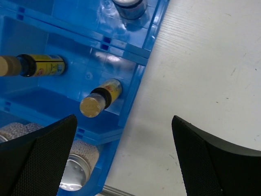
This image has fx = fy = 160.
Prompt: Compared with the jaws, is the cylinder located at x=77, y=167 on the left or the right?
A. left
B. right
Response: A.

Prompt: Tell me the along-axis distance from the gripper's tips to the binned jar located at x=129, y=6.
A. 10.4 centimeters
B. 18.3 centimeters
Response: B.

